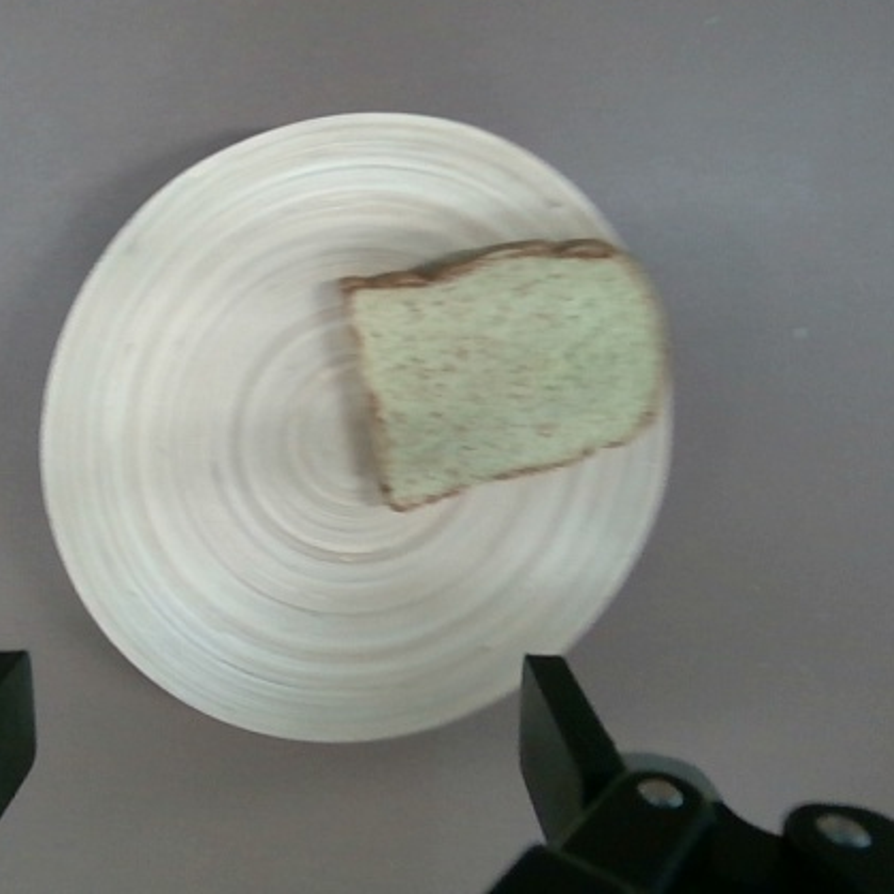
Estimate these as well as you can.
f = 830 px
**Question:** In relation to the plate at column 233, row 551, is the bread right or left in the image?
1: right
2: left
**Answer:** 1

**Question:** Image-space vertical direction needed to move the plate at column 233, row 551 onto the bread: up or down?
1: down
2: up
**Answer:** 2

